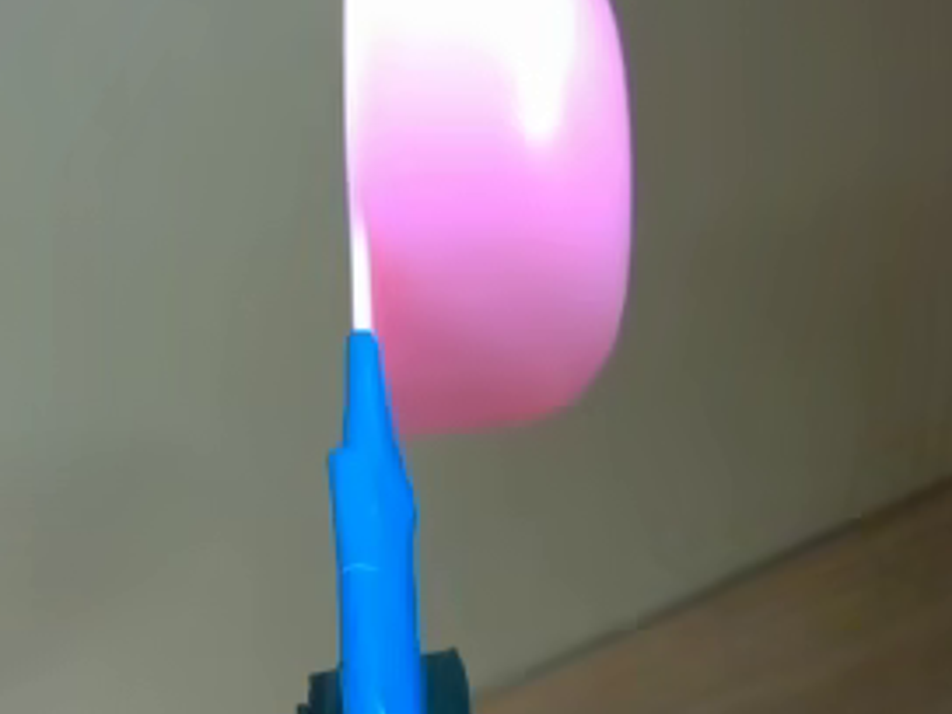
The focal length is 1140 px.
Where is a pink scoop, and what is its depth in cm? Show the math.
Pixel: (488, 117)
Edges: (348, 166), (628, 166)
Size in the image = 628 - 348 = 280 px
Physical size ≈ 3.3 cm
Depth = focal length * physical size / size in the image = 1140 * 3.3 / 280 = 13.4 cm
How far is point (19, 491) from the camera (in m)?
0.470
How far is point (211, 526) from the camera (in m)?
0.512
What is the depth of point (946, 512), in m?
0.656
